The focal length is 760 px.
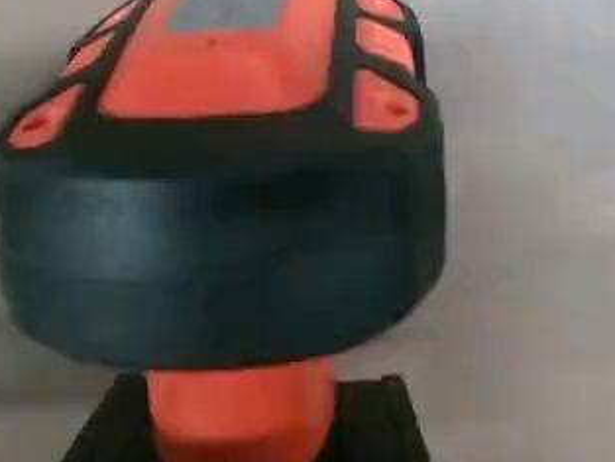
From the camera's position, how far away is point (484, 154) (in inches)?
7.91

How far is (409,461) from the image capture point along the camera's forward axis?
0.383 ft

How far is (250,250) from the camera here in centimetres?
8.0

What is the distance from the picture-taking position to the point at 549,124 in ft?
0.647

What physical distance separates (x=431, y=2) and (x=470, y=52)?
0.016 metres

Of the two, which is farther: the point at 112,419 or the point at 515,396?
the point at 515,396

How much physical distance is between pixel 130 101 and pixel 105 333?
0.094 feet

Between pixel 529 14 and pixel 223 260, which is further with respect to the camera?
pixel 529 14

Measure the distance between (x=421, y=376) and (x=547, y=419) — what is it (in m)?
0.038

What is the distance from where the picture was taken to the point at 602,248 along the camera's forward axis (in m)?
0.206

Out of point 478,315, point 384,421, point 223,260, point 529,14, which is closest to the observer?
point 223,260

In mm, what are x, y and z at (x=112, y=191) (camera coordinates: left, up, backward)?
(20, 4, -79)

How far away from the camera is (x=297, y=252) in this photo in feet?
0.265

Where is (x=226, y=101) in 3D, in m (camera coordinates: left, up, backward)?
(0.010, 0.016, -0.091)

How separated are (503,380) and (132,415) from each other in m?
0.124

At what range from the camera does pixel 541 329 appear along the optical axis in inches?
8.41

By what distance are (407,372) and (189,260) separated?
15.1cm

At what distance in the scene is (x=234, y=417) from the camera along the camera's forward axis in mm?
108

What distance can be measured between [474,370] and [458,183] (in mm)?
55

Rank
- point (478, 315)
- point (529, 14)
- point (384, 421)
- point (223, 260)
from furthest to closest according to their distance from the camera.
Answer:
point (478, 315) → point (529, 14) → point (384, 421) → point (223, 260)

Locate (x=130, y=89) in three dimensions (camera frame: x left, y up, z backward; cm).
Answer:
(2.2, 1.8, -9.5)

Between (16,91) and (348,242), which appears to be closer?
(348,242)

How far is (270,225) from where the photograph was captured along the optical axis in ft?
0.261
